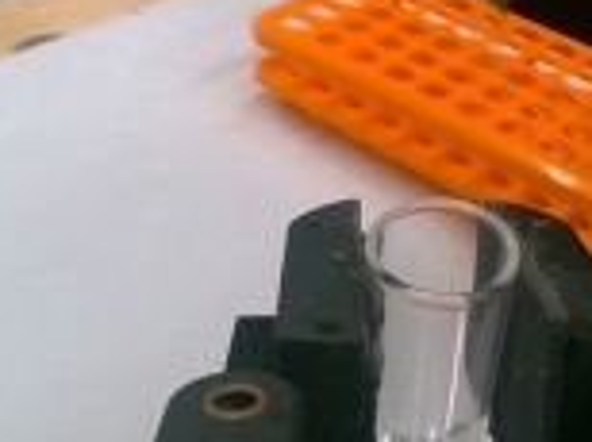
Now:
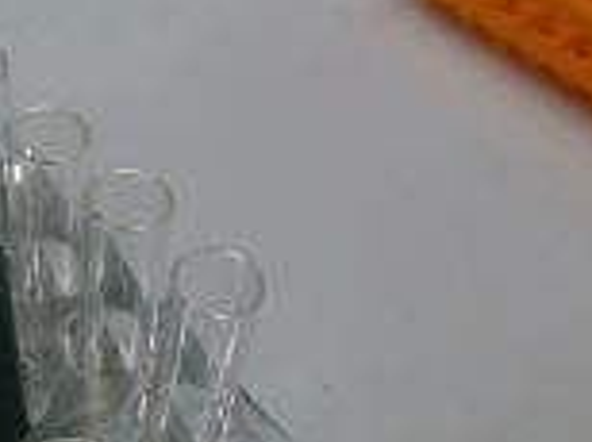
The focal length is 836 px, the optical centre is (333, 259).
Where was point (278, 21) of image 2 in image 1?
[132, 143]
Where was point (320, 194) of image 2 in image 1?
[166, 326]
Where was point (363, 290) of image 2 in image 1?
hidden
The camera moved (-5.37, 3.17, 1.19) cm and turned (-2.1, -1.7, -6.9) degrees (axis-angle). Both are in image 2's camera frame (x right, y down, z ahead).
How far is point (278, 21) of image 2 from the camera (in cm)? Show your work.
Same point in image 1: (132, 143)
Lens distortion: small
Corrected for the turn = (132, 143) rotated by (2.1, 1.7, 6.9) degrees = (174, 91)
Disparity in x = 174 - 278 = -104 px
Pixels from centre = 174 - 333 = -159 px
Depth = (focal length * move right - pixels from centre * move ahead) / disparity = (836 * (-5.37) - (-159) * 1.19) / (-104) = (-4489.32 - (-189.21)) / (-104) = -4300.11 / (-104) = 41.3 cm
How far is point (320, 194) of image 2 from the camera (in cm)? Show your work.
Same point in image 1: (166, 326)
Lens distortion: small
Corrected for the turn = (166, 326) rotated by (2.1, 1.7, 6.9) degrees = (187, 276)
Disparity in x = 187 - 320 = -133 px
Pixels from centre = 187 - 333 = -146 px
Depth = (focal length * move right - pixels from centre * move ahead) / disparity = (836 * (-5.37) - (-146) * 1.19) / (-133) = (-4489.32 - (-173.74)) / (-133) = -4315.58 / (-133) = 32.4 cm
